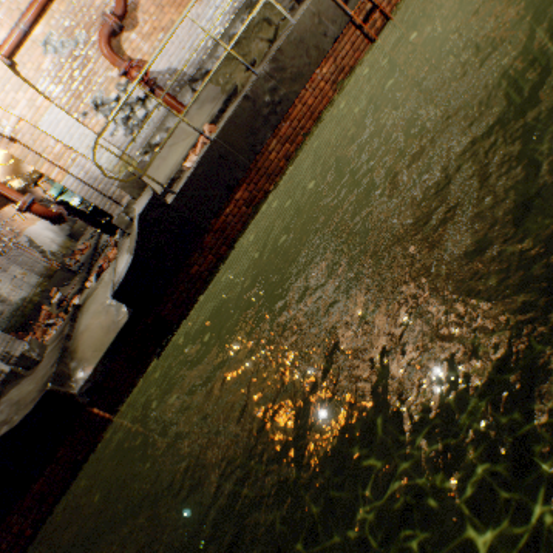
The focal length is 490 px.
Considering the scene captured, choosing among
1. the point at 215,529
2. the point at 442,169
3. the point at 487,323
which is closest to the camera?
the point at 487,323

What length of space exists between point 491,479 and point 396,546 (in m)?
1.85

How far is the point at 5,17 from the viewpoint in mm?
8585

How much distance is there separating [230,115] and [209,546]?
7.77 meters

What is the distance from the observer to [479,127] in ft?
29.2

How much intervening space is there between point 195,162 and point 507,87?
5972 mm

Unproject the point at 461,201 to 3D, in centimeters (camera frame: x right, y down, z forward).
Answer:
(351, -142, 895)

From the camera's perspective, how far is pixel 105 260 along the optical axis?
12457mm

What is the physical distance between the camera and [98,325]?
8.98m

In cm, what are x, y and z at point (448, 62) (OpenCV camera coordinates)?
(309, -382, 840)

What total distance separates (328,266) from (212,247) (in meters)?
2.07

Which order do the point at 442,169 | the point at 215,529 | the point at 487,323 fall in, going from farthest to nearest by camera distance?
the point at 215,529 → the point at 442,169 → the point at 487,323

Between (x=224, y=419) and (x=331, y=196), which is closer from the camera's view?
(x=331, y=196)

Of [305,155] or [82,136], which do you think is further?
[82,136]

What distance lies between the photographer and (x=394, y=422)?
838 centimetres

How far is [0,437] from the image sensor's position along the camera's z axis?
7975mm

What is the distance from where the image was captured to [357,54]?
26.1 feet

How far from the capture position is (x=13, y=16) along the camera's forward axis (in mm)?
8611

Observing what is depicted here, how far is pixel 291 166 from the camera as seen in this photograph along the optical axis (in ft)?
26.2

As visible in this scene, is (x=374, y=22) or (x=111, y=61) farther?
(x=111, y=61)

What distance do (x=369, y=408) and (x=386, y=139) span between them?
4.79 metres

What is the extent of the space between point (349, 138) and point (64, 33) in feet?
17.2

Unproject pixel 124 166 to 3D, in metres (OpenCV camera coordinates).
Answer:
(-2.75, -2.06, 9.46)
